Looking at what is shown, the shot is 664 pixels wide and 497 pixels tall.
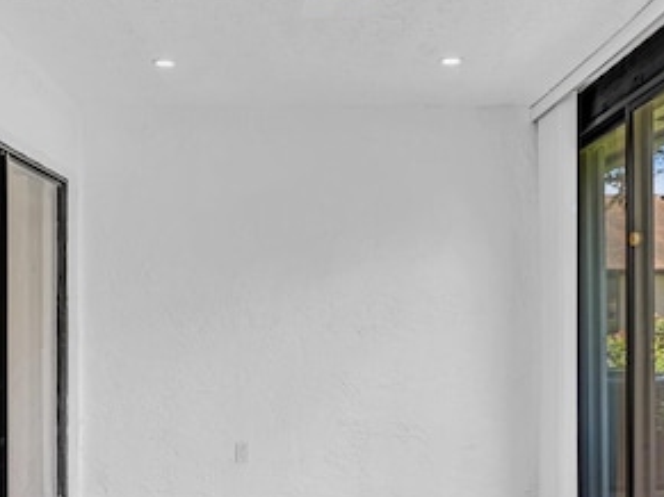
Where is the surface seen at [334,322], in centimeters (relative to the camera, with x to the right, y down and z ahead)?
(1, 47, 509)

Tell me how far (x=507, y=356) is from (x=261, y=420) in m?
1.59

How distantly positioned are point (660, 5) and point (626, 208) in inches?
38.1

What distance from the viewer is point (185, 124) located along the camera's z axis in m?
5.26

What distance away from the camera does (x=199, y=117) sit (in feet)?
17.3

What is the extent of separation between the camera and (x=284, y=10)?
145 inches

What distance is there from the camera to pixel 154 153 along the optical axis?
525 cm

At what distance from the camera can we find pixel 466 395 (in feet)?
16.6

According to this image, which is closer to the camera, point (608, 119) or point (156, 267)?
point (608, 119)

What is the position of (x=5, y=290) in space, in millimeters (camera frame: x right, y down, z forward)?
(-1650, 217, 4070)

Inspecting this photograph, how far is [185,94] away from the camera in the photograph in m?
4.90

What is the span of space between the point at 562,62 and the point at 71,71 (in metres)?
2.58

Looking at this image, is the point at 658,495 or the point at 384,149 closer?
the point at 658,495

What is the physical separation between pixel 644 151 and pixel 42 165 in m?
3.13

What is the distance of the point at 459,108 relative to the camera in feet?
17.2

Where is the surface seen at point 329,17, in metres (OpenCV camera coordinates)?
(-0.02, -1.00, 3.73)

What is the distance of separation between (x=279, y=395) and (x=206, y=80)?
6.31 feet

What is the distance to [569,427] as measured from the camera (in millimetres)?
4638

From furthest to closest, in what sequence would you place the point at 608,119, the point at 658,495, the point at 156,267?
the point at 156,267, the point at 608,119, the point at 658,495

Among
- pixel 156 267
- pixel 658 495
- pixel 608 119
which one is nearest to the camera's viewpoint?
pixel 658 495

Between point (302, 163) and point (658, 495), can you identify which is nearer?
point (658, 495)

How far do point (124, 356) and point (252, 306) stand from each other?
0.87 meters

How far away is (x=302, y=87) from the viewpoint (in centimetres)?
481
